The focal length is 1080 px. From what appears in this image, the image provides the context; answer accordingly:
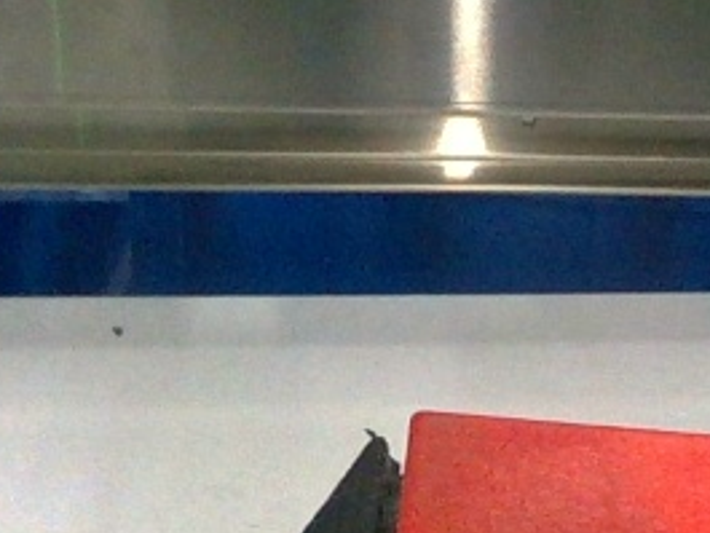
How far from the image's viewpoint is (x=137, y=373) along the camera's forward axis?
459 mm

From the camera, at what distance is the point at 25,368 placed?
1.521 ft

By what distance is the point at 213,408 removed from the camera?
441mm

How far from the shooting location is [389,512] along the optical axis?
0.259 feet

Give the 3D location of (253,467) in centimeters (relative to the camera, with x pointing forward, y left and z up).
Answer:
(41.4, 3.7, -7.5)

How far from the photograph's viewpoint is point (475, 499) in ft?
0.259

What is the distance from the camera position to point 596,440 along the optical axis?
8.0 cm

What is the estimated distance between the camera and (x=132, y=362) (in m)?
0.464

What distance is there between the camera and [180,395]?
1.468 ft

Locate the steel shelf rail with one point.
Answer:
(475,62)
